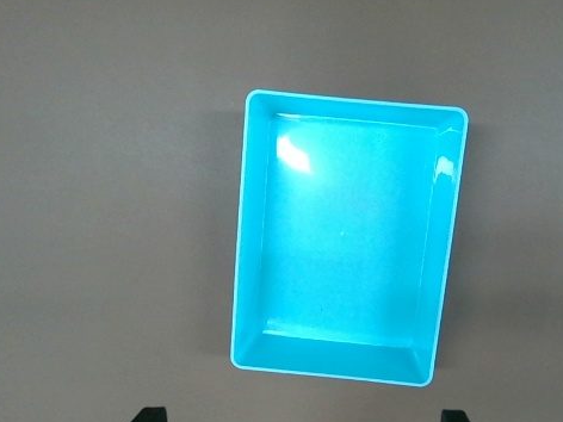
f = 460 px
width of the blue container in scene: 24.6 centimeters.
